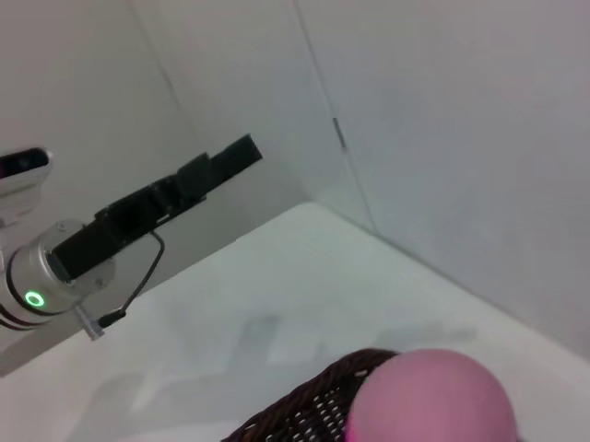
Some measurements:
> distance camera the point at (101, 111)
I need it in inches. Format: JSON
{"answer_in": 39.7}
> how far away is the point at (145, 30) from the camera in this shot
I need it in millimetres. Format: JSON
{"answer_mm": 1002}
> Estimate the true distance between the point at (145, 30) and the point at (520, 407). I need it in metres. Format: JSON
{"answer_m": 0.876}
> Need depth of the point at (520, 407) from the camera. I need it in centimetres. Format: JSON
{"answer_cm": 41.3}
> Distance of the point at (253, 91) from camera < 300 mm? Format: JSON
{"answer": false}
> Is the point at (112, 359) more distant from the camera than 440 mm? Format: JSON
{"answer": true}
